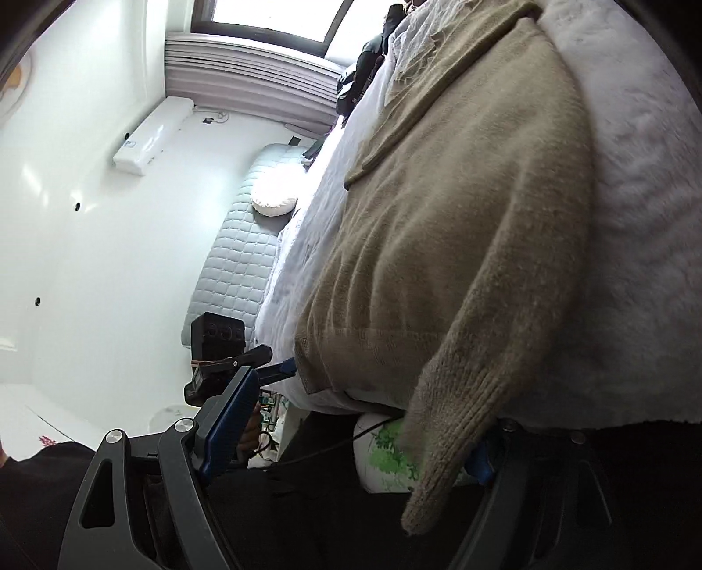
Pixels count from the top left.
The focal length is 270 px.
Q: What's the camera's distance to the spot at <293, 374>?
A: 0.33 m
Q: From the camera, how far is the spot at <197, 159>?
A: 1.76 m
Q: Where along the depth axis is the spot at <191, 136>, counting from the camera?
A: 1.78 m
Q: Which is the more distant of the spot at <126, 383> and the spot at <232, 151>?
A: The spot at <232, 151>
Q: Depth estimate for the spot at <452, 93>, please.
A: 0.18 m
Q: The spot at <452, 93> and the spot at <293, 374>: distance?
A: 0.36 m
